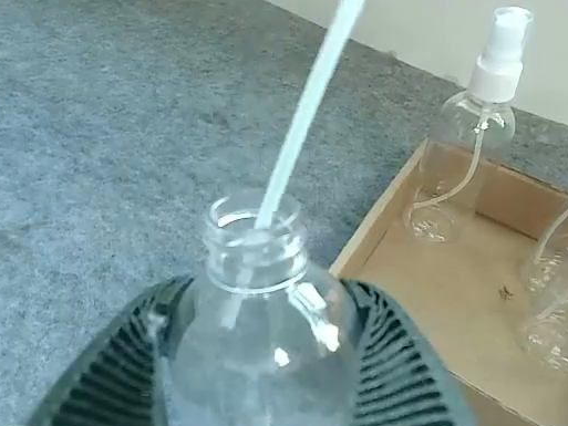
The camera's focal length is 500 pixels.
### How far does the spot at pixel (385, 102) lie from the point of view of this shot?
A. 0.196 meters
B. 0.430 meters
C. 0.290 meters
B

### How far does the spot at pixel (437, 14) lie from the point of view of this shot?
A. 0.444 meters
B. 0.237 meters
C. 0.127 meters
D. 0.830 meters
A

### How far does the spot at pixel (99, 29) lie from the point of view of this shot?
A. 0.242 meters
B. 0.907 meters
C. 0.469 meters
C

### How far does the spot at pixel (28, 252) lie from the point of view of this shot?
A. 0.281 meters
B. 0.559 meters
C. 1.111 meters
A

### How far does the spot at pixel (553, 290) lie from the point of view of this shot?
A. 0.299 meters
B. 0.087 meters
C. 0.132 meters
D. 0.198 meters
A

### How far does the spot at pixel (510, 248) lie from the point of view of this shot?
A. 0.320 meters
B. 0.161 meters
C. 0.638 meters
A

